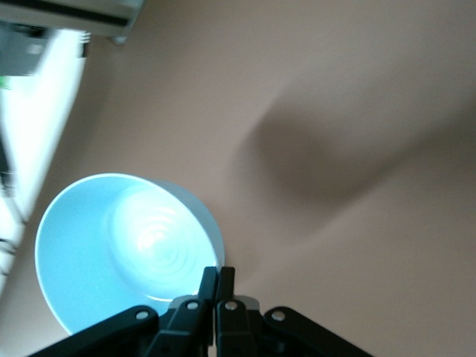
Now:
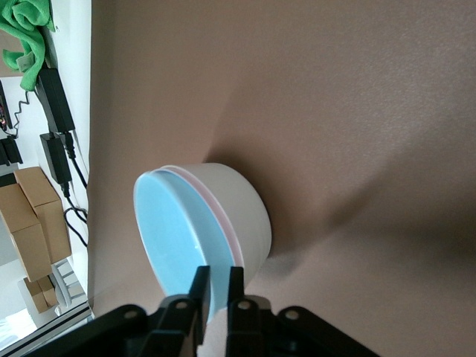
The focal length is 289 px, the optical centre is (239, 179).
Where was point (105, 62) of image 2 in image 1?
[80, 140]
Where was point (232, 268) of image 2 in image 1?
on the gripper
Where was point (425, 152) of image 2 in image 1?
[296, 248]
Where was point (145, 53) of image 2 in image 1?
[127, 150]
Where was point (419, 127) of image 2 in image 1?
[294, 238]
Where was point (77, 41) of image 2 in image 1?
[43, 110]
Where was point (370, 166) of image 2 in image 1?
[273, 250]
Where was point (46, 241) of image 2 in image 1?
out of view
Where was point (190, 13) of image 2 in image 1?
[171, 145]
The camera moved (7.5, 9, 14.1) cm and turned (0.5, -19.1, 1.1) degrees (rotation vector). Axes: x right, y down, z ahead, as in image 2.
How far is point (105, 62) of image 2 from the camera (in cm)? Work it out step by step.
Match in image 1: (80, 140)
Lens distortion: small
Corrected for the turn = (80, 140) rotated by (-0.5, 19.1, -1.1) degrees = (189, 149)
Disparity in y = 149 − 62 = 87 px
Pixels from centre = 149 − 179 = -30 px
Depth = (focal length × move down − pixels from centre × move ahead) / disparity = (289 × 9 − (-30) × 14.1) / 87 = (2601 − (-423)) / 87 = 3024 / 87 = 34.8 cm
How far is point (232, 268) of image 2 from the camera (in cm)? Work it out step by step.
Match in image 1: it moves with the camera, so can't triangulate
Depth by eye ≈ 15.6 cm
